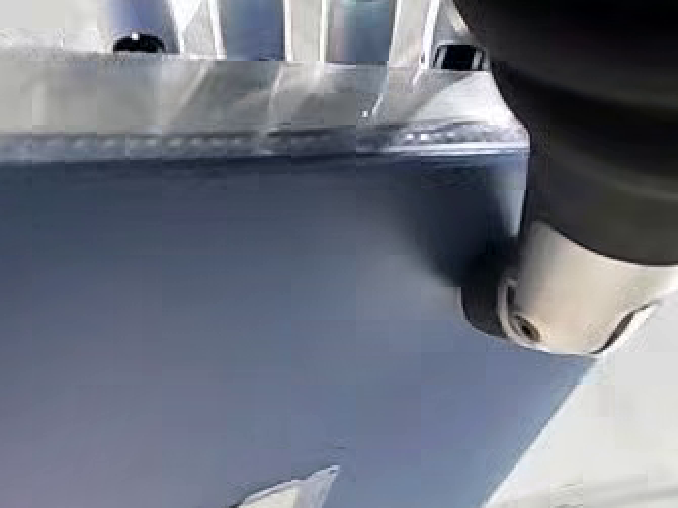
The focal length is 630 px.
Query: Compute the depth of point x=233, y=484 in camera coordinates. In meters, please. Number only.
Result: 0.108
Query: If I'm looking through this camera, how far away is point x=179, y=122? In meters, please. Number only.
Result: 0.069
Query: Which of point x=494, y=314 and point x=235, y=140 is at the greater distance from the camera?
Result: point x=494, y=314
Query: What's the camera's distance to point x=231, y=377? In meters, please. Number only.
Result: 0.091
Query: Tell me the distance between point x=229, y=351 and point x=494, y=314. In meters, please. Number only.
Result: 0.053
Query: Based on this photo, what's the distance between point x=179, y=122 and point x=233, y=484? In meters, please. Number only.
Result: 0.067
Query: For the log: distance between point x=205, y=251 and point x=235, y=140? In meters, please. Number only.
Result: 0.014
